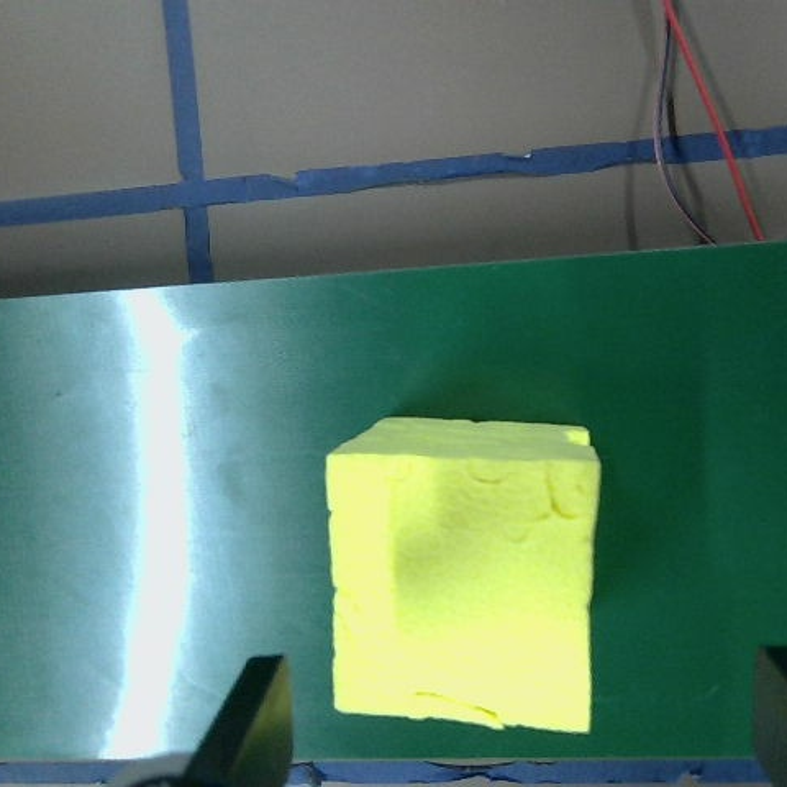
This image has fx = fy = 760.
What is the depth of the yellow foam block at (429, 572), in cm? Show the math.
Actual span ≈ 6.3 cm
Opposite edges: (330, 569), (592, 579)
Apparent span = √((592 - 330)² + (579 - 569)²) = 262 px
Distance = focal length × actual span / apparent span = 760 × 6.3 / 262 = 18.3 cm
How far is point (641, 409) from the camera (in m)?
0.22
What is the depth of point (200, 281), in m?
0.30
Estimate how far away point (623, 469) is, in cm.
22.0
